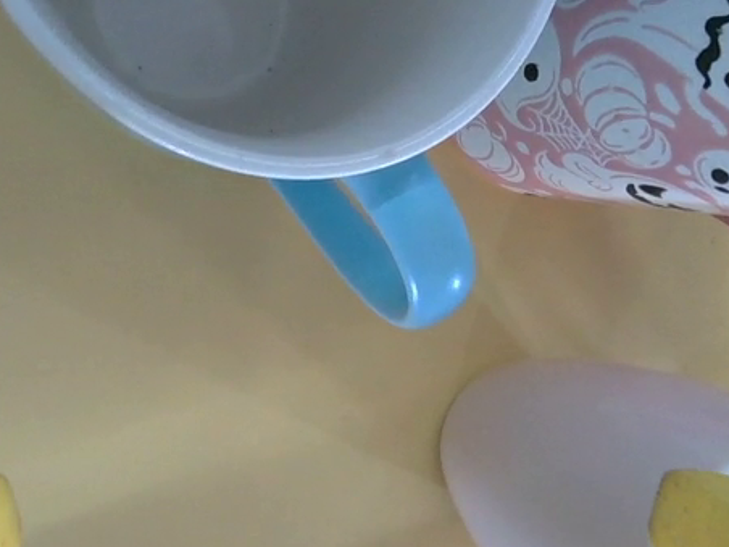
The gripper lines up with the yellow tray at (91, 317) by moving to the left.
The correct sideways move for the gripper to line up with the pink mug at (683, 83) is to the right.
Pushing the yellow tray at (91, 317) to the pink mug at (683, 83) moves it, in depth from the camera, closer
